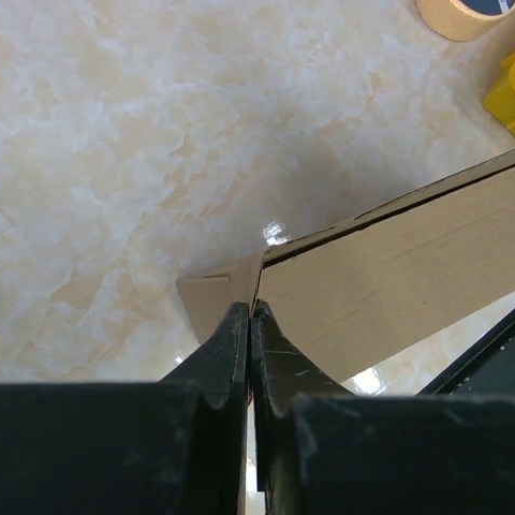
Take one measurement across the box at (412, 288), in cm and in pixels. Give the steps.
Physical span ≈ 6.6 cm
Opposite edges: (381, 206), (430, 334)
Span in the image = √((430 − 381)² + (334 − 206)²) = 137 px
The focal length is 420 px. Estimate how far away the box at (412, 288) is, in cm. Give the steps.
Depth = focal length × physical span ÷ span in the image = 420 × 6.6 ÷ 137 = 20.2 cm
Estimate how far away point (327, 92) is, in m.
0.411
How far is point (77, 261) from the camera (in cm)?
33.2
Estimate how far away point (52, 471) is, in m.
0.030
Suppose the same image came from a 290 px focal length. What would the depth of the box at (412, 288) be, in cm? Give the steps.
Depth = focal length × physical span ÷ span in the image = 290 × 6.6 ÷ 137 = 14.0 cm
